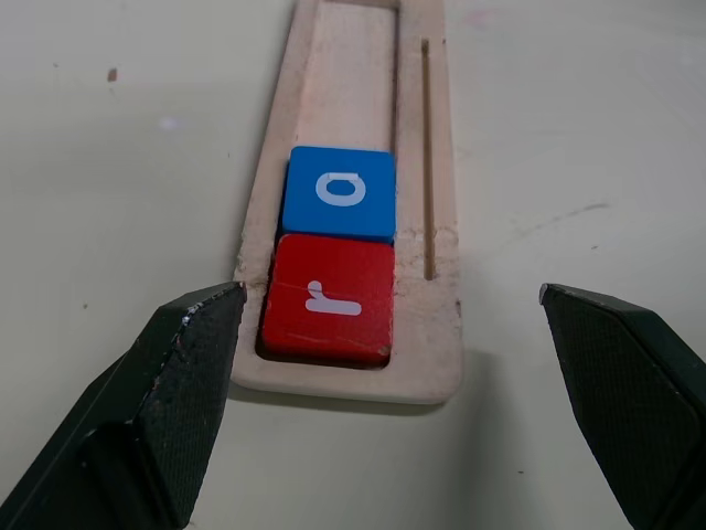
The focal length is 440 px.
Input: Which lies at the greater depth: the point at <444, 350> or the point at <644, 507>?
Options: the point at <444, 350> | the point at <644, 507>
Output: the point at <444, 350>
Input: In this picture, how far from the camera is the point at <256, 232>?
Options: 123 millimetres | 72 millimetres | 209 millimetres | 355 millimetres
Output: 123 millimetres
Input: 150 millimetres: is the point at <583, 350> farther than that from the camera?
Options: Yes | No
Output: No
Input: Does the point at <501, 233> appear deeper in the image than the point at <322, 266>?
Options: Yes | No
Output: Yes
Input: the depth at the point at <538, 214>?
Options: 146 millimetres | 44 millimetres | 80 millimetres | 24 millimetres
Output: 146 millimetres
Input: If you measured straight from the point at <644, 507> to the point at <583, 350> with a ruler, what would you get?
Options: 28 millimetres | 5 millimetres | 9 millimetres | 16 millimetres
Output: 28 millimetres
